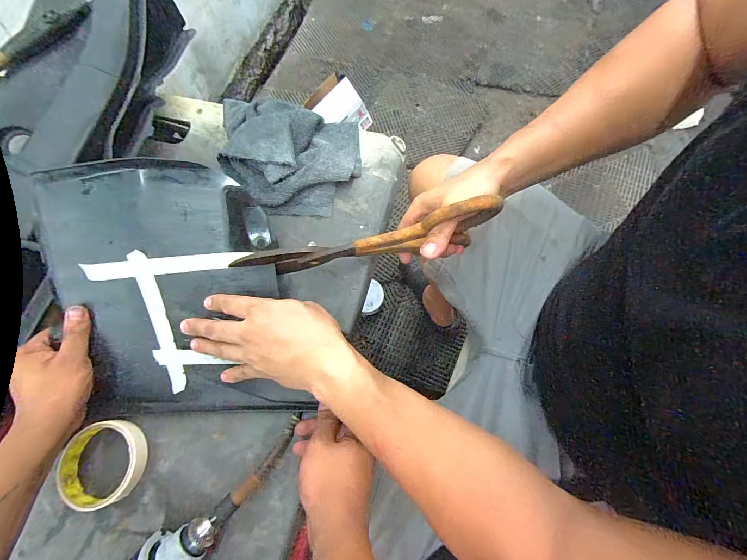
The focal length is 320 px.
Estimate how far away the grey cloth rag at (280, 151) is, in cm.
45.2
